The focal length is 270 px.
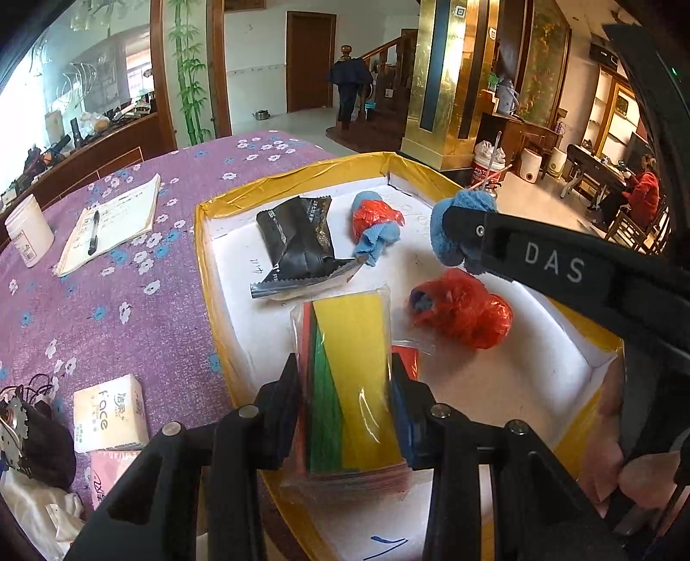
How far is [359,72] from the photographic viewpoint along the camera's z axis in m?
2.107

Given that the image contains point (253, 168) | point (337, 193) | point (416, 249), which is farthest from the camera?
point (253, 168)

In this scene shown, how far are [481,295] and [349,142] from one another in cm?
286.1

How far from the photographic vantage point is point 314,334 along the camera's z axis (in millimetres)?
115

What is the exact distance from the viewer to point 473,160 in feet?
6.151

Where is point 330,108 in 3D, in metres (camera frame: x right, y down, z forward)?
(-0.263, -3.463, 4.151)

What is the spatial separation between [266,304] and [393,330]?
0.092 meters

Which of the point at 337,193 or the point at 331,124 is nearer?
the point at 337,193

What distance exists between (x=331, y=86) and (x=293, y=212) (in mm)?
5265

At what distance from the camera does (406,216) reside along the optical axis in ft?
0.849

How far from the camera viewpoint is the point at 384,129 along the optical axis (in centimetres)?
245.9

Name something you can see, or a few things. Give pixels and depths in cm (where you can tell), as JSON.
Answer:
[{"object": "purple flowered cloth", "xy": [130, 302], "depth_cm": 18.3}, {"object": "pen", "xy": [93, 234]}, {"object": "white jar", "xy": [25, 233]}, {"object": "black foil pouch", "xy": [298, 241], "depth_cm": 17.0}]

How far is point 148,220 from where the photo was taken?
261 mm

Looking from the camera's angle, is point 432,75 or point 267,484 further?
point 432,75

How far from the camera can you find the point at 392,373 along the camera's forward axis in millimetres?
103

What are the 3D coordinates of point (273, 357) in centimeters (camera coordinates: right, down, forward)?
(-4.5, 4.2, 16.1)

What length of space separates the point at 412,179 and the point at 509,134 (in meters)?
2.516

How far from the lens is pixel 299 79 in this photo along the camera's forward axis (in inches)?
137.70
